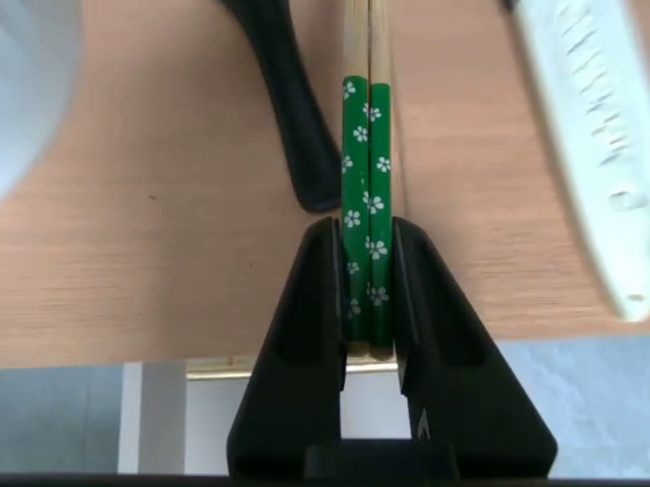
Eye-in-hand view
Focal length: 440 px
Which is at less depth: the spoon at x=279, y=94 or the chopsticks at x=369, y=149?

The chopsticks

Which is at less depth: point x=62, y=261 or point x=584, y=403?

Point x=62, y=261

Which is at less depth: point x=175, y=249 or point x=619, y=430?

Point x=175, y=249

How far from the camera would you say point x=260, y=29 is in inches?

Approximately 7.4 inches

